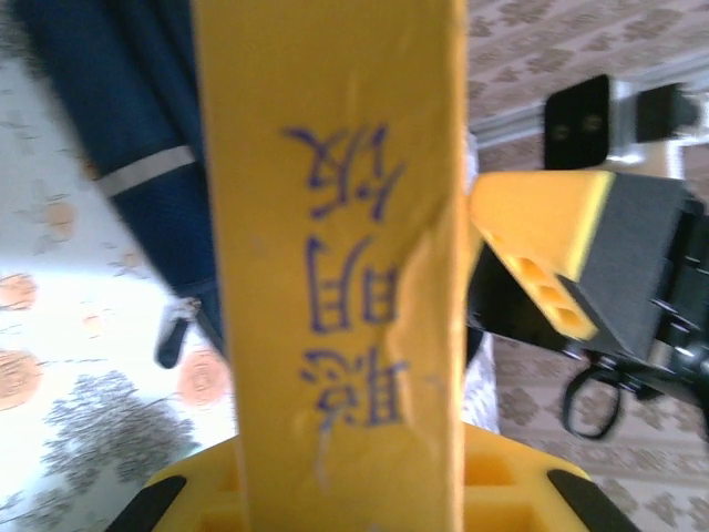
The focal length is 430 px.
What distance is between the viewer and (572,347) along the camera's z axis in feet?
0.562

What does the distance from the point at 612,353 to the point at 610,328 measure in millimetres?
14

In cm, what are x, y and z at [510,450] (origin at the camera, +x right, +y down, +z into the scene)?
(2.5, 3.0, 7.0)

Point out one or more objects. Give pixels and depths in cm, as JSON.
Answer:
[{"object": "orange-yellow book", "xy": [332, 222], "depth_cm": 4.8}, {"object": "navy backpack", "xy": [111, 100], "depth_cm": 21.1}]

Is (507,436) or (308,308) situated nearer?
(308,308)

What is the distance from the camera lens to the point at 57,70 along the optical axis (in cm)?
21.0

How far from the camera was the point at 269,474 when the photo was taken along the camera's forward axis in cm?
5.1

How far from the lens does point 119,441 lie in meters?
0.231

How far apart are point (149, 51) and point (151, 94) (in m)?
0.021

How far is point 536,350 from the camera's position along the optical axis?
2.581ft

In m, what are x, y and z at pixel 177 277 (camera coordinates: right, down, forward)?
(-0.106, 0.006, 0.253)

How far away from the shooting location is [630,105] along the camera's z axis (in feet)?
0.609

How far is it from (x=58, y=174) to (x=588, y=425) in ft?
2.639

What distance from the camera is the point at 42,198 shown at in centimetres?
21.5

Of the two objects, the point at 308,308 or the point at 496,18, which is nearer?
the point at 308,308

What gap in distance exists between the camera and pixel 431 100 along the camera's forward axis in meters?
0.046

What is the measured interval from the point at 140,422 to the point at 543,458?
0.784 feet

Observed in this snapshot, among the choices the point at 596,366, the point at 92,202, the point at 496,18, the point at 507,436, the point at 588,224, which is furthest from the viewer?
the point at 507,436
